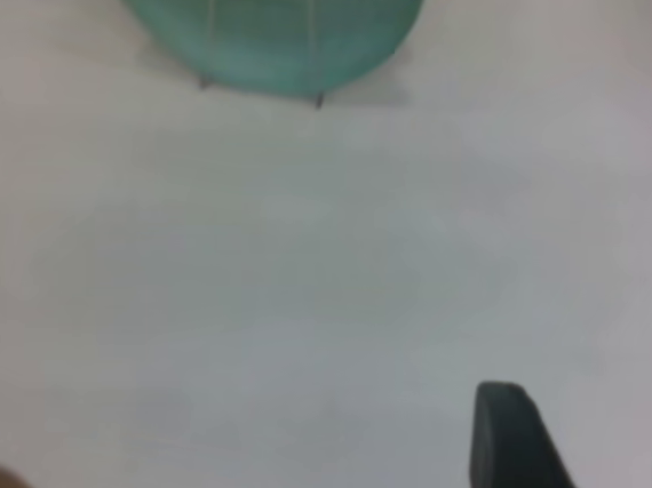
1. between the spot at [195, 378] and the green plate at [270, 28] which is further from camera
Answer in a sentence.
That would be the green plate at [270, 28].
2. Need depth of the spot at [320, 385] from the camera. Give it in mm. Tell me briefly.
Roughly 420 mm.
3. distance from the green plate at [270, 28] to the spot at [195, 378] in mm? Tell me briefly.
Just about 255 mm.
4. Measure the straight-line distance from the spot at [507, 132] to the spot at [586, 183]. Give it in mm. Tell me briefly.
Around 67 mm.
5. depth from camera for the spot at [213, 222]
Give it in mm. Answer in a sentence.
Its depth is about 464 mm.
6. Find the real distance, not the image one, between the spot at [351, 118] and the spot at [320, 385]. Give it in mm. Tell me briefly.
Close to 201 mm.
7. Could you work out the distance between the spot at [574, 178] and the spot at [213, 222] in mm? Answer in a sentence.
I get 257 mm.
